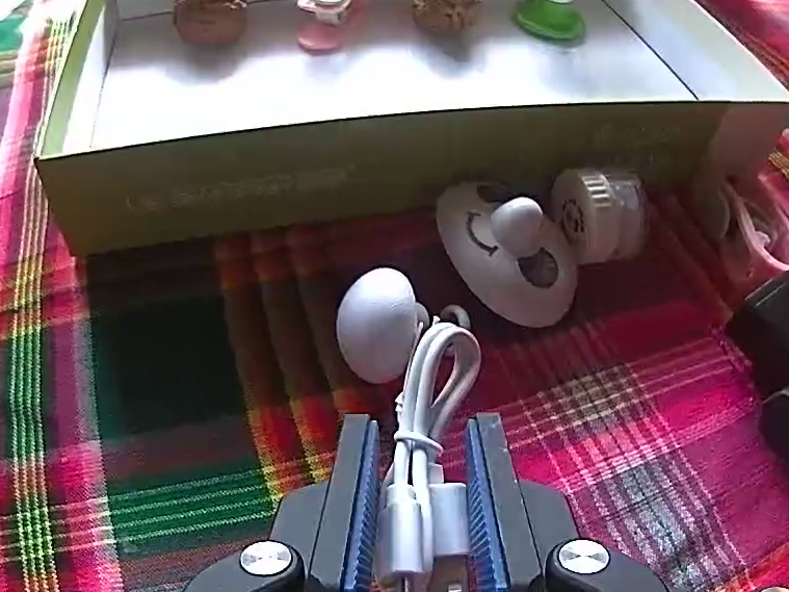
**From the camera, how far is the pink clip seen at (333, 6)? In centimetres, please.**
22.5cm

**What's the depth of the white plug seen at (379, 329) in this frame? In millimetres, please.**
137mm

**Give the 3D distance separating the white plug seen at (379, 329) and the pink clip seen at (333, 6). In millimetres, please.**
144mm

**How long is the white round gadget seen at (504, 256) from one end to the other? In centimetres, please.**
4.4cm

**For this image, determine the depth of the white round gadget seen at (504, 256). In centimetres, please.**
15.3cm

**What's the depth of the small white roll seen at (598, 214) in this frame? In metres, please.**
0.162m

